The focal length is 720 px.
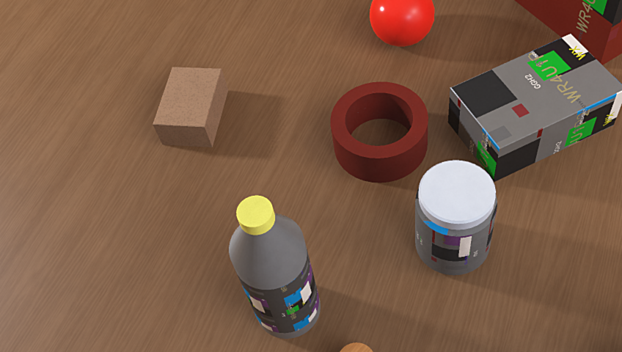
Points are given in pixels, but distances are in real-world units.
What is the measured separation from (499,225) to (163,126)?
40.0 centimetres

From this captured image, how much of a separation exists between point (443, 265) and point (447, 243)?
45mm

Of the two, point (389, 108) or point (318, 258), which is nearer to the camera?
point (318, 258)

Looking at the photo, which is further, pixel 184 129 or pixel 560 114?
pixel 184 129

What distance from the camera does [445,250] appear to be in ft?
2.289

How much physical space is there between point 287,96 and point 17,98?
1.195 ft

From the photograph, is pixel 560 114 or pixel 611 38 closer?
pixel 560 114

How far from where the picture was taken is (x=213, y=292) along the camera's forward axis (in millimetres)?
765

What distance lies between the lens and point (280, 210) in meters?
0.813

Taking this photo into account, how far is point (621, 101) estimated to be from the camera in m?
0.788

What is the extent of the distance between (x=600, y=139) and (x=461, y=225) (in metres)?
0.259

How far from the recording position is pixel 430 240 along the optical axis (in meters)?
0.698

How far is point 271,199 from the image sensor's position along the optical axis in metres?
0.823

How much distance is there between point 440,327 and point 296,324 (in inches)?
5.61

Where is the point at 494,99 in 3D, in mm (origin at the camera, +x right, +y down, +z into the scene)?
(199, -83, 785)

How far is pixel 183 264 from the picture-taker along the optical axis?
2.586ft

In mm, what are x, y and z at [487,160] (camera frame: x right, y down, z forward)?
(193, -17, 790)

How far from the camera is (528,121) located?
763 millimetres

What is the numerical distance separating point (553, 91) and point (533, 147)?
0.065 m

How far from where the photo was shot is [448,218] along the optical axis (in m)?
0.660

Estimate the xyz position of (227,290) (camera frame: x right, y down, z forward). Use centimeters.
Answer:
(-8.9, 12.1, 76.4)
